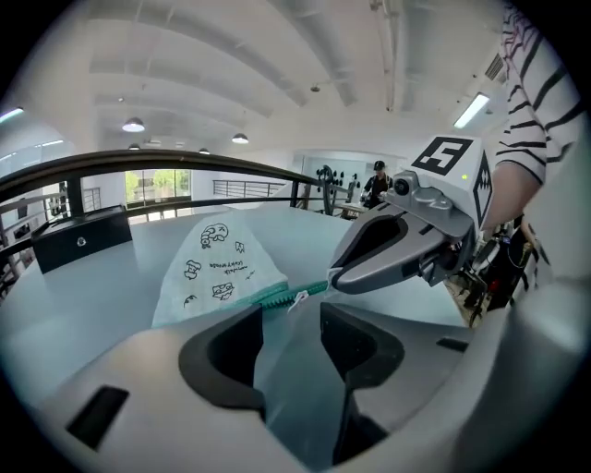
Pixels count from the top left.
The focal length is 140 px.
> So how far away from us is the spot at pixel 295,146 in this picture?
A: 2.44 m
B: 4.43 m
B: 4.43 m
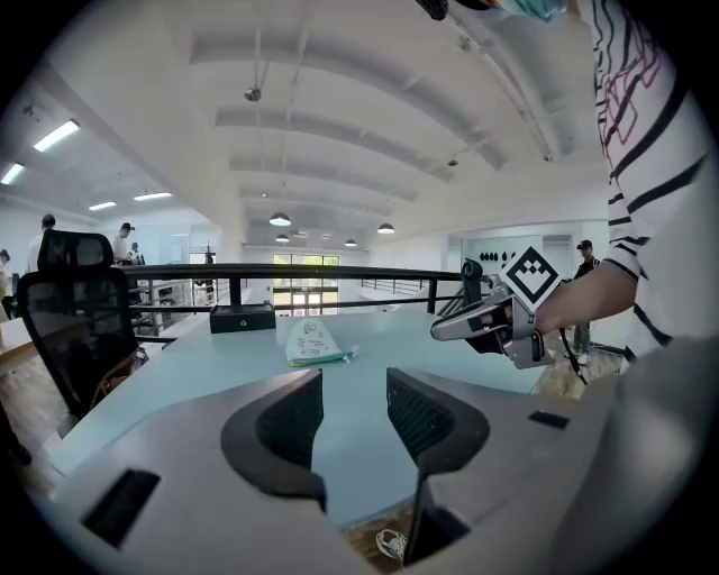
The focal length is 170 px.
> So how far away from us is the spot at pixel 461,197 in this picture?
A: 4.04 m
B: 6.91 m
A: 4.04 m
